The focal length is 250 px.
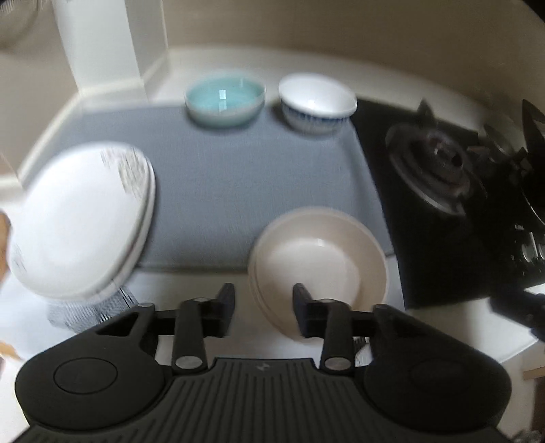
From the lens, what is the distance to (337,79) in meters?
0.468

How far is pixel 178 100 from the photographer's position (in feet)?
1.287

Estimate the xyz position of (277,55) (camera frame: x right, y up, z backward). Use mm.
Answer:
(23, 352, -436)

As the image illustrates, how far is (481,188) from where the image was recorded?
0.832 feet

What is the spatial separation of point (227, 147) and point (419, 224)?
27.2 cm

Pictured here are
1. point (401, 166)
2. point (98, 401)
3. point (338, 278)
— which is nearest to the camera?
point (98, 401)

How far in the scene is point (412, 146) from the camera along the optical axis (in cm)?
33.9

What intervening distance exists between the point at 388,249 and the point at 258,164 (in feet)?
0.609

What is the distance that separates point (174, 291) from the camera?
0.748 feet

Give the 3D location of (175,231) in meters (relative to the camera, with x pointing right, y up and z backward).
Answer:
(-0.098, -0.005, -0.262)

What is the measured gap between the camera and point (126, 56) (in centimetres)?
30.3

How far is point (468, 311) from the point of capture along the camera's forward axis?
224 millimetres

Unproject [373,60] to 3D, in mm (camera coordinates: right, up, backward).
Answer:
(235, 366, -434)

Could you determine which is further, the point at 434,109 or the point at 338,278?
the point at 434,109

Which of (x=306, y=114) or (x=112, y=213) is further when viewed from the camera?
(x=306, y=114)

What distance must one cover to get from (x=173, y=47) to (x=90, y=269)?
1.540ft

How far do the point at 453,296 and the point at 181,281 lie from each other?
0.305m

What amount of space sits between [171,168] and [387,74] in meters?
0.490

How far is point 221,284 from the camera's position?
9.25 inches

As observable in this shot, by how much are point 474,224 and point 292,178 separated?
0.291 m

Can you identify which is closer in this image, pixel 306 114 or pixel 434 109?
pixel 306 114

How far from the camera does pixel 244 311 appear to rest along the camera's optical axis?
0.223 meters

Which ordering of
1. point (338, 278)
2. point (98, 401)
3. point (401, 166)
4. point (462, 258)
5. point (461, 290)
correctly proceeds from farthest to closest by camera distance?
1. point (401, 166)
2. point (462, 258)
3. point (461, 290)
4. point (338, 278)
5. point (98, 401)
